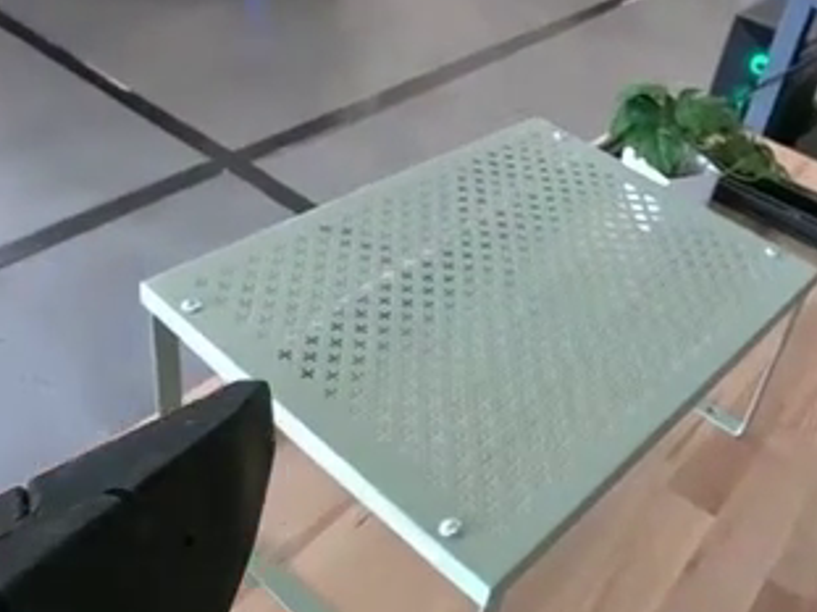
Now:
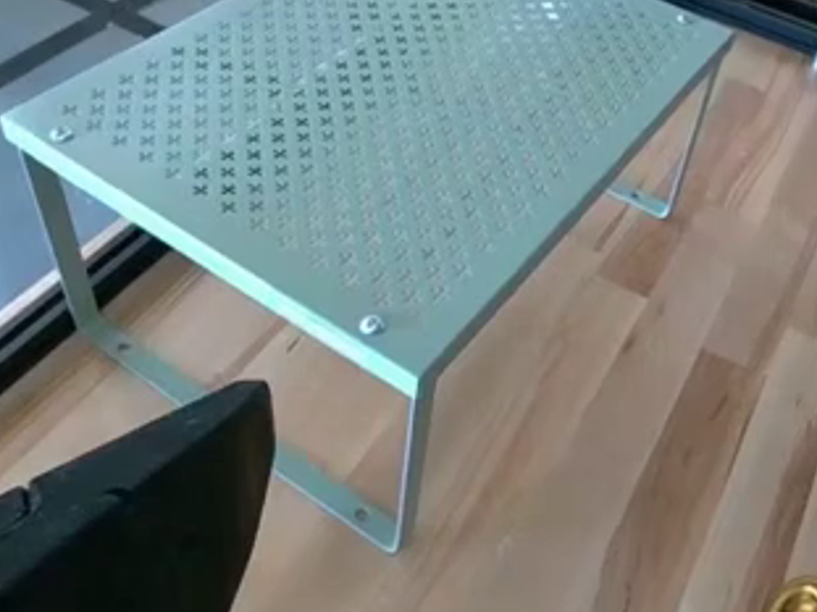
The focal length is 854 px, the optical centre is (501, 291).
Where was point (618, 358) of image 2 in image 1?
[681, 576]
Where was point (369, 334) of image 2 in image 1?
[447, 537]
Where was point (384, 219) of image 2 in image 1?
[474, 420]
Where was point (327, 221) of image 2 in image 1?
[420, 417]
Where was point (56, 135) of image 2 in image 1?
[187, 306]
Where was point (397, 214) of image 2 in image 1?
[487, 417]
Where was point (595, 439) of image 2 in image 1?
out of view
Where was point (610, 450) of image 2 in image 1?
out of view
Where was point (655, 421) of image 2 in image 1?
out of view
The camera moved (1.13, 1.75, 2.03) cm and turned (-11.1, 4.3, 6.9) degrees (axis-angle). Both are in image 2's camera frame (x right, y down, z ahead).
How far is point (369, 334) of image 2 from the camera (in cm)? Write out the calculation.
In image 1: (447, 537)
Lens distortion: small
With the camera's turn undone = (447, 537) rotated by (11.1, -4.3, -6.9) degrees = (405, 375)
Parallax in y = 375 − 334 = 41 px
Pixels from centre = 375 − 291 = 84 px
Depth = (focal length × move down − pixels from centre × move ahead) ÷ parallax = (854 × 1.75 − 84 × 2.03) ÷ 41 = (1494.5 − 170.52) ÷ 41 = 1323.98 ÷ 41 = 32.3 cm
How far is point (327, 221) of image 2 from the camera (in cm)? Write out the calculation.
In image 1: (420, 417)
Lens distortion: small
With the camera's turn undone = (420, 417) rotated by (11.1, -4.3, -6.9) degrees = (362, 264)
Parallax in y = 264 − 221 = 43 px
Pixels from centre = 264 − 291 = -27 px
Depth = (focal length × move down − pixels from centre × move ahead) ÷ parallax = (854 × 1.75 − (-27) × 2.03) ÷ 43 = (1494.5 − (-54.81)) ÷ 43 = 1549.31 ÷ 43 = 36.0 cm
